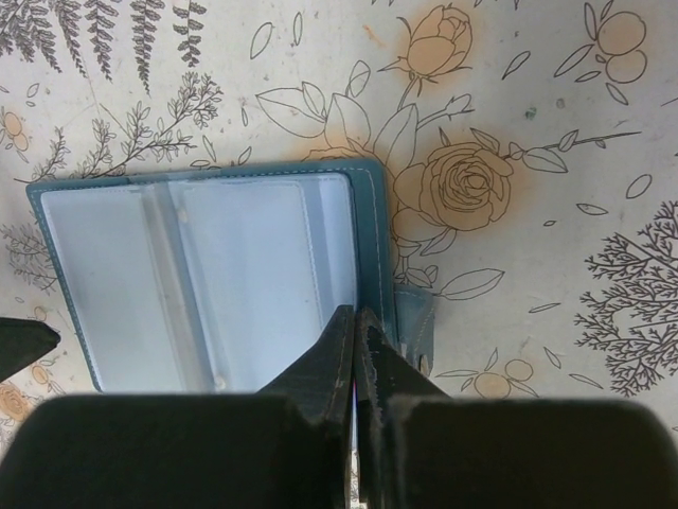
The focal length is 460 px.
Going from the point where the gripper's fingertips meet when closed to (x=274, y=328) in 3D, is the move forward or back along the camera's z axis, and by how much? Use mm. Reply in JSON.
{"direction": "forward", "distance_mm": 18}

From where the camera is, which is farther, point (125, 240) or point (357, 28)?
point (125, 240)

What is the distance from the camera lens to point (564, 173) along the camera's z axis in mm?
121

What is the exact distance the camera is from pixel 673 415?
128mm

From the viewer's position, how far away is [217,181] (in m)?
0.162

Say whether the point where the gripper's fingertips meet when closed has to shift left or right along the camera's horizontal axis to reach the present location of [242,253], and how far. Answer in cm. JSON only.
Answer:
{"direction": "left", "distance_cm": 4.0}

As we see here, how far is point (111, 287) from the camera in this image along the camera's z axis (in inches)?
7.69

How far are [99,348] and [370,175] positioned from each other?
15.3 centimetres

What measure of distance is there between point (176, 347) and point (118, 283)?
0.036 metres

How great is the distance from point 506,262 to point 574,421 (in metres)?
0.108

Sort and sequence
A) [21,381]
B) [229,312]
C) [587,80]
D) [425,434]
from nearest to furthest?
[425,434] < [587,80] < [229,312] < [21,381]

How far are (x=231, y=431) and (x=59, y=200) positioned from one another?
201 millimetres

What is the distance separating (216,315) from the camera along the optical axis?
0.177 metres

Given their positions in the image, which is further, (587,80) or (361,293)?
(361,293)

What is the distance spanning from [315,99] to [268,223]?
4.3 centimetres

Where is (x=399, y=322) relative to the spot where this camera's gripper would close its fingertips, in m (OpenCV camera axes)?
(0.015, 0.003, 0.003)

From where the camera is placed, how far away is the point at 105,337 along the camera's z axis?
8.14 inches

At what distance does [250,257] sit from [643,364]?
0.128 metres

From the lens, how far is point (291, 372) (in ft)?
0.298

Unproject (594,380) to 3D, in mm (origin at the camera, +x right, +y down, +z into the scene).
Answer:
(78, 38, 135)

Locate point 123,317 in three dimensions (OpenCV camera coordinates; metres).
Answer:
(-0.092, 0.027, 0.198)

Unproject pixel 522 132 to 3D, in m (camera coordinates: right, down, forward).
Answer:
(0.050, -0.033, 0.122)

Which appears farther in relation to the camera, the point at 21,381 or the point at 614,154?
the point at 21,381

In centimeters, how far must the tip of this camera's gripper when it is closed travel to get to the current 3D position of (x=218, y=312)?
5.8

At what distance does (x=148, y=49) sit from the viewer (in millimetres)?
161

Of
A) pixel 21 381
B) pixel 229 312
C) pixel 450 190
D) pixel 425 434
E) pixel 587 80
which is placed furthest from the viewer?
pixel 21 381

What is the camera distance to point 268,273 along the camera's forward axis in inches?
6.35
